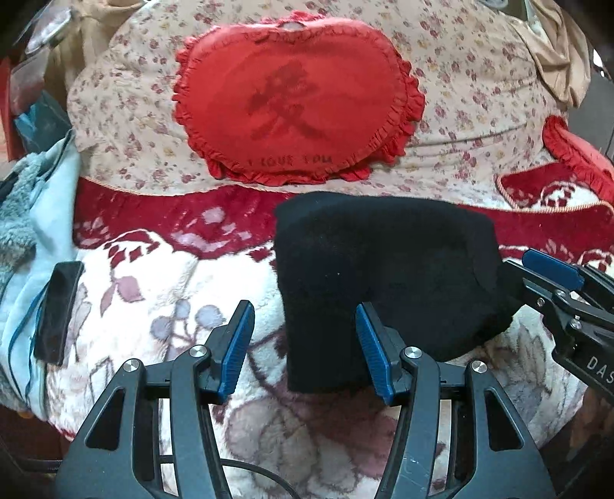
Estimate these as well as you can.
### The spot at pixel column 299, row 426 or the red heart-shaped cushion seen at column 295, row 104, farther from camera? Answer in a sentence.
The red heart-shaped cushion seen at column 295, row 104, it's more distant.

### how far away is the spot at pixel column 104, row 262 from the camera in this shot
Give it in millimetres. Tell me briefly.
240 mm from the camera.

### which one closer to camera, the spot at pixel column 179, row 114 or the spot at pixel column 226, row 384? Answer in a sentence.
The spot at pixel column 226, row 384 is in front.

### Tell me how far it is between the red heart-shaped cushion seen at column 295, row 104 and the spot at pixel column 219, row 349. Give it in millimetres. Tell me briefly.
About 331 mm apart.

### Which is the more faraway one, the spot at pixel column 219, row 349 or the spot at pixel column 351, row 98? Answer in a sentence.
It's the spot at pixel column 351, row 98.

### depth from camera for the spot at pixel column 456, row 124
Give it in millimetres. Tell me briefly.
Estimated at 379 mm.

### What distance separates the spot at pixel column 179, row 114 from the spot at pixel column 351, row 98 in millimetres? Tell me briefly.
approx 316 mm

